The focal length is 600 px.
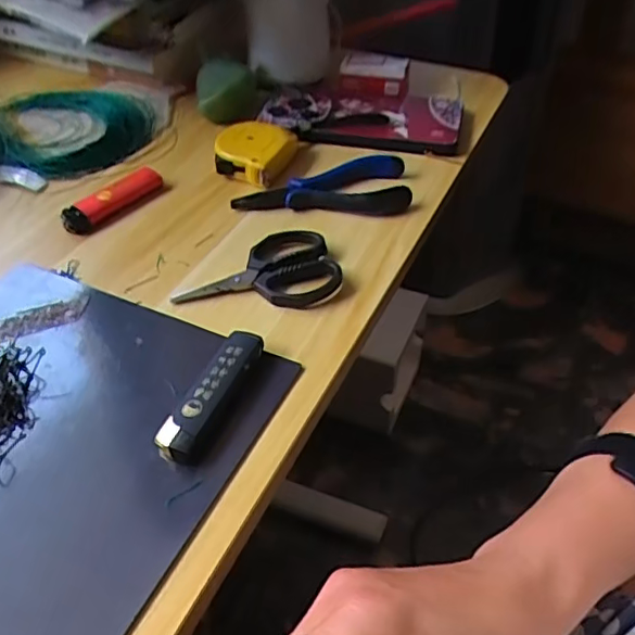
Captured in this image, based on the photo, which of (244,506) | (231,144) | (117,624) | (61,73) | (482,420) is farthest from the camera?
(482,420)

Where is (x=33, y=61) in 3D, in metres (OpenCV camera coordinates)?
(-0.284, -0.256, 0.604)

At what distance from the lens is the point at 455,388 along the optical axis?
137.2 centimetres

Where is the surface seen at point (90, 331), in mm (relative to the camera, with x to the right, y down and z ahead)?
(-127, 8, 339)

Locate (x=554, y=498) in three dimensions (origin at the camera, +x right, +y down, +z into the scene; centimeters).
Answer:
(11.9, 9.1, 30.3)

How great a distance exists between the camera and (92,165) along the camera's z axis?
46.1 centimetres

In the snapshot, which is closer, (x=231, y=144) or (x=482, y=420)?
(x=231, y=144)

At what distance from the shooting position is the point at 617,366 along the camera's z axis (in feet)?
4.598

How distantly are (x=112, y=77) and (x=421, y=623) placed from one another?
0.539m

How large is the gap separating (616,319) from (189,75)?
1311 mm

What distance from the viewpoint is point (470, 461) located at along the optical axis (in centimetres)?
123.2

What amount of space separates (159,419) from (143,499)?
42 millimetres

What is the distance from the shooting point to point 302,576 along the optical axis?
3.514ft

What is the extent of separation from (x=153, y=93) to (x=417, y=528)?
2.931ft

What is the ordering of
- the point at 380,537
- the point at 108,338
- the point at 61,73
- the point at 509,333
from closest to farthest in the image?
the point at 108,338, the point at 61,73, the point at 380,537, the point at 509,333

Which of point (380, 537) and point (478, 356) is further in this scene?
point (478, 356)

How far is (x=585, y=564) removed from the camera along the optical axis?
26.5cm

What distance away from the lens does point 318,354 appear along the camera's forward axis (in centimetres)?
32.8

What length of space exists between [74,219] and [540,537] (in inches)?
13.22

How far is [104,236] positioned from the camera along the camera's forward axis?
15.83 inches

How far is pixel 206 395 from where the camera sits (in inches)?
11.60

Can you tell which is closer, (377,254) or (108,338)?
(108,338)

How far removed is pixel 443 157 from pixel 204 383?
275 mm
